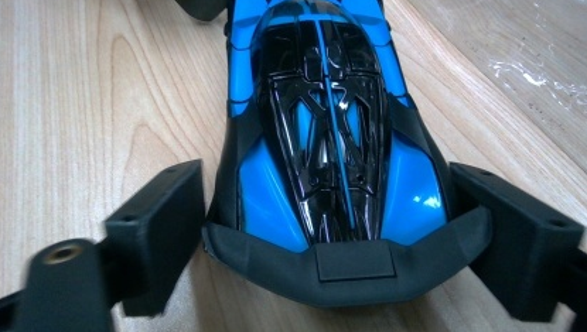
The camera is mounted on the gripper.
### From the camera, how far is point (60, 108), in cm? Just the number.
12.7

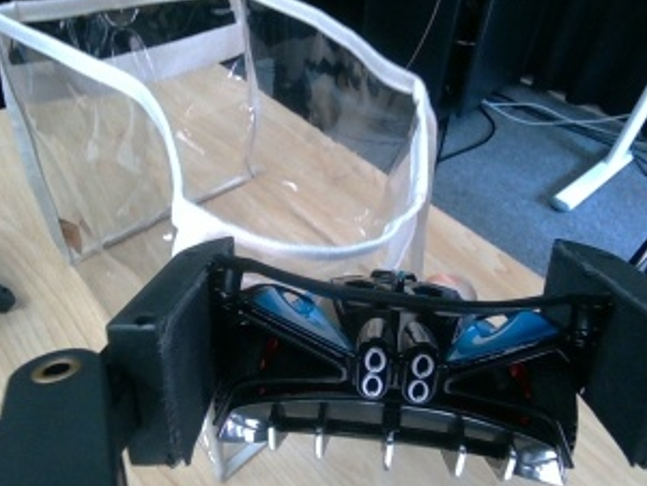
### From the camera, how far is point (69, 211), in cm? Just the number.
37.6

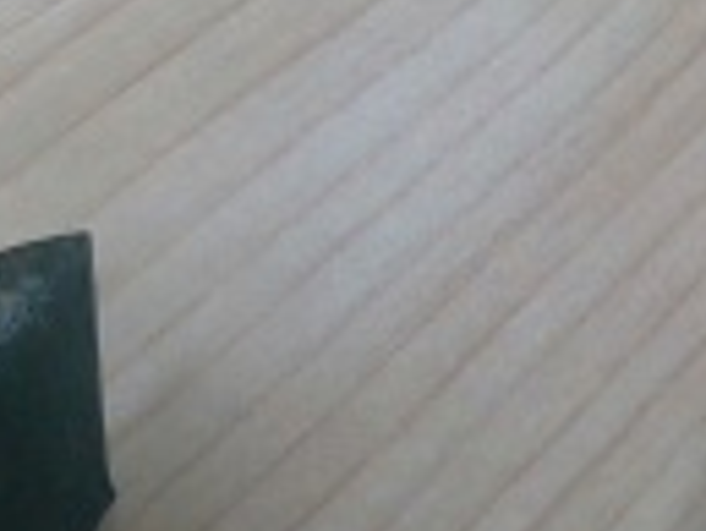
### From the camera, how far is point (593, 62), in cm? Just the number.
12.7

